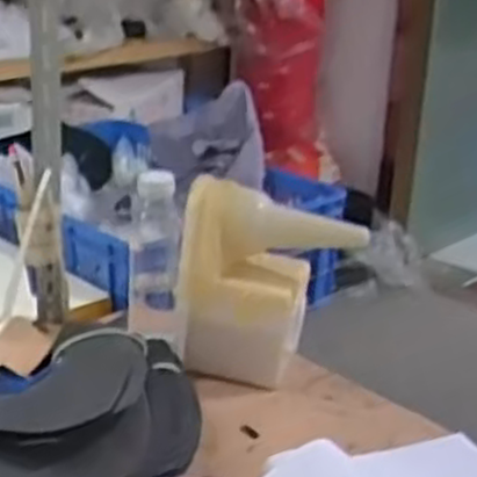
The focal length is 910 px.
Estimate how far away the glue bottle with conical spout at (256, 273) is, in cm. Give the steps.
Edges: (262, 192), (198, 373)
True size ≈ 20.5 cm
Size in pixels = √((262 − 198)² + (373 − 192)²) = 192 px
Distance from the camera = focal length × true size / size in pixels = 910 × 20.5 / 192 = 97.2 cm
